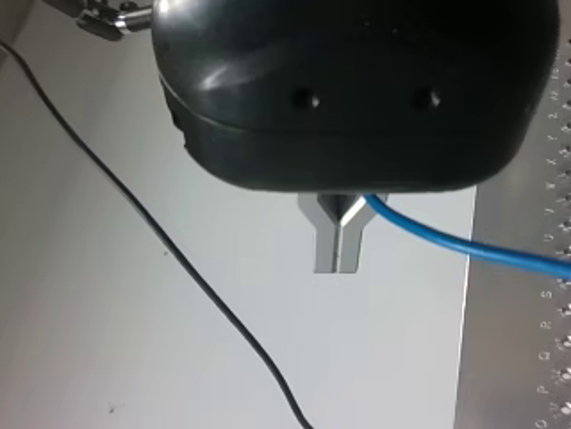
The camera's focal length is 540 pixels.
**Question:** Could you estimate how far the spot at x=74, y=342 is from the camera? No need to be exact.
**Answer:** Approximately 5 feet.

**Question:** Less than 2.7 feet from the camera: is that where the spot at x=22, y=167 is? Answer yes or no.
**Answer:** No.

**Question:** I'd like the distance from the camera to the spot at x=489, y=306. No need to be exact.
**Answer:** Approximately 1 foot.

